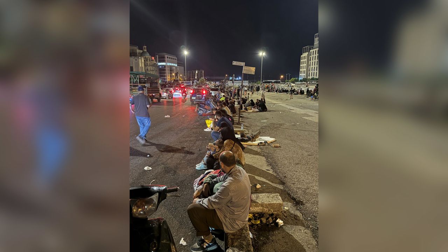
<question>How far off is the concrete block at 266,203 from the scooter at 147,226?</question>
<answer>5.6 ft.</answer>
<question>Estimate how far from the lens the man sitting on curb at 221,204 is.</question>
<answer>10.3 ft.</answer>
